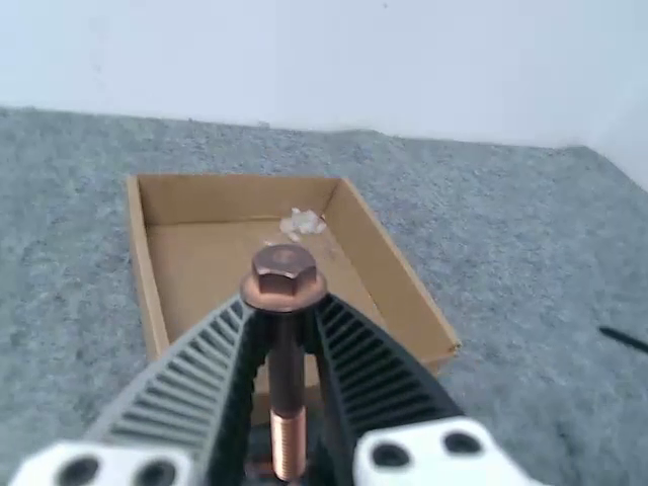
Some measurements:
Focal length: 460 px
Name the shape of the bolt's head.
Hexagonal, with a round flange
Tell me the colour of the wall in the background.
The wall is white.
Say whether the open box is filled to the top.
No, it's mostly empty.
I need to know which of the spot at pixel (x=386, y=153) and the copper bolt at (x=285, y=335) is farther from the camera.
spot at pixel (x=386, y=153)
